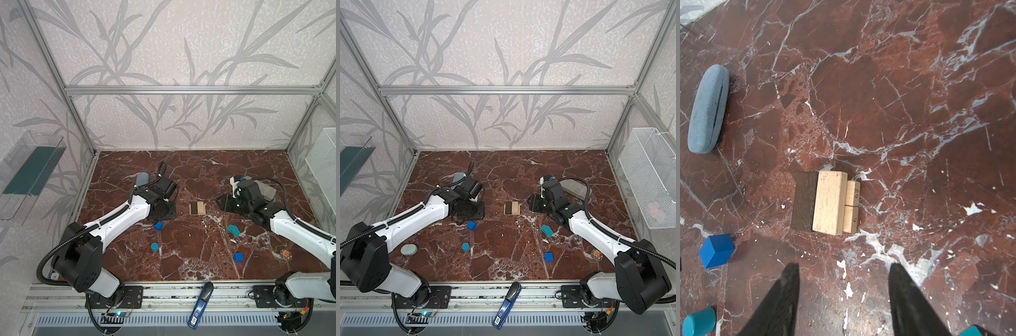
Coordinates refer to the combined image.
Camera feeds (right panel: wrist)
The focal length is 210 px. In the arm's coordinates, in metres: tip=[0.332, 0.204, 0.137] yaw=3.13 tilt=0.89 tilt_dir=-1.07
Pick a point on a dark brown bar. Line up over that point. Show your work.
Dark brown bar: at (804, 205)
Spot straight below the gripper: (908, 243)
Error right in the picture ≈ -0.101 m
Error up in the picture ≈ 0.034 m
Picture right, in the arm's axes = (cos(yaw), sin(yaw)) = (cos(3.13), sin(3.13)) = (-1.000, 0.012)
Picture up, in the arm's axes = (-sin(yaw), cos(yaw)) = (-0.012, -1.000)
Move = error right × picture right + error up × picture up = -0.101 × (-1.000, 0.012) + 0.034 × (-0.012, -1.000) = (0.101, -0.035) m
Target = tip + move = (0.332, 0.204) + (0.101, -0.035) = (0.433, 0.169) m
Length of the move = √(0.101² + (-0.035)²) = 0.107 m
Lined up before the move (within 0.02 m)? 0.107 ≥ 0.02, so no
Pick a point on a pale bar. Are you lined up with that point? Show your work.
Pale bar: at (829, 202)
Spot straight below the gripper: (908, 243)
Error right in the picture ≈ -0.069 m
Error up in the picture ≈ 0.036 m
Picture right, in the arm's axes = (cos(yaw), sin(yaw)) = (cos(3.13), sin(3.13)) = (-1.000, 0.012)
Picture up, in the arm's axes = (-sin(yaw), cos(yaw)) = (-0.012, -1.000)
Move = error right × picture right + error up × picture up = -0.069 × (-1.000, 0.012) + 0.036 × (-0.012, -1.000) = (0.069, -0.037) m
Target = tip + move = (0.332, 0.204) + (0.069, -0.037) = (0.401, 0.167) m
Length of the move = √(0.069² + (-0.037)²) = 0.078 m
Lined up (within 0.02 m)? 0.078 ≥ 0.02, so no
